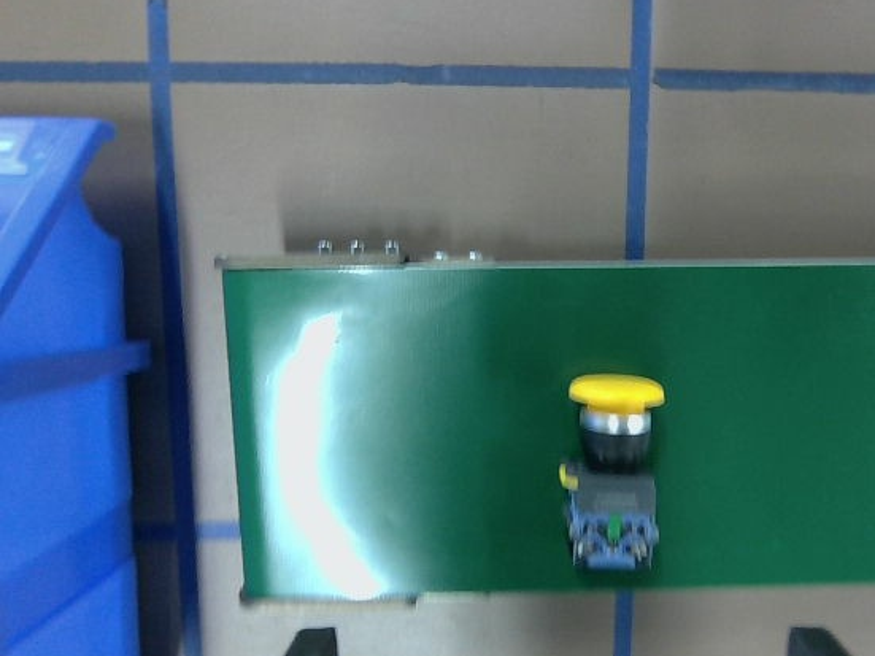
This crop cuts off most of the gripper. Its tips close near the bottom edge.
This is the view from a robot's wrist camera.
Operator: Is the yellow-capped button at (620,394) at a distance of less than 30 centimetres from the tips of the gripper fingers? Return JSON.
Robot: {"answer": true}
